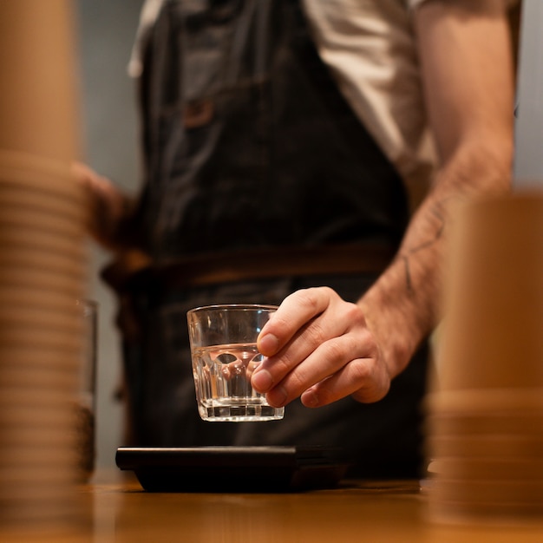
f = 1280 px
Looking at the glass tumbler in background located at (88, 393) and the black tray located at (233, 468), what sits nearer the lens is the black tray.
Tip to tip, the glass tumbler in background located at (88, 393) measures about 6.0 inches.
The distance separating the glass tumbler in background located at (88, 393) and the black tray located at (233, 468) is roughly 10.4 inches.
